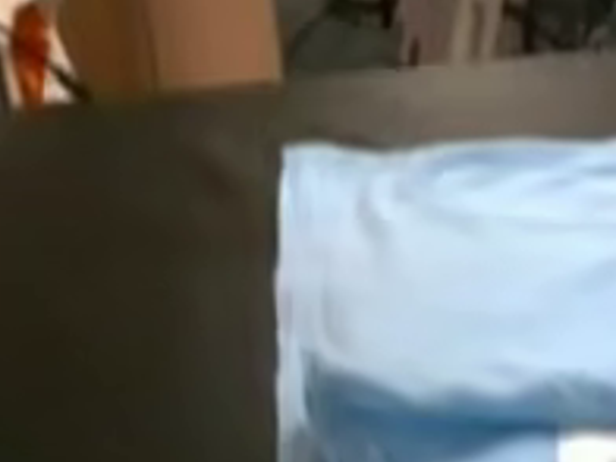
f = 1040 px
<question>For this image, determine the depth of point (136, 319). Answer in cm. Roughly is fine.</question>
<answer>Roughly 39 cm.</answer>
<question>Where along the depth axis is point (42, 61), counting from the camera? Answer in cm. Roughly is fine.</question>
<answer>Roughly 119 cm.</answer>
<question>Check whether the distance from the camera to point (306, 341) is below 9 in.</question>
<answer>No.</answer>
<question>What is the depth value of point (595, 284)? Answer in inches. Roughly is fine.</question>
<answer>Roughly 14 in.</answer>
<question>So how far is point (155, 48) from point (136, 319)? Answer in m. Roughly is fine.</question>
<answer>Roughly 1.61 m.</answer>
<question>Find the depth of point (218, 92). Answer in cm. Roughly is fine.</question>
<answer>Roughly 60 cm.</answer>
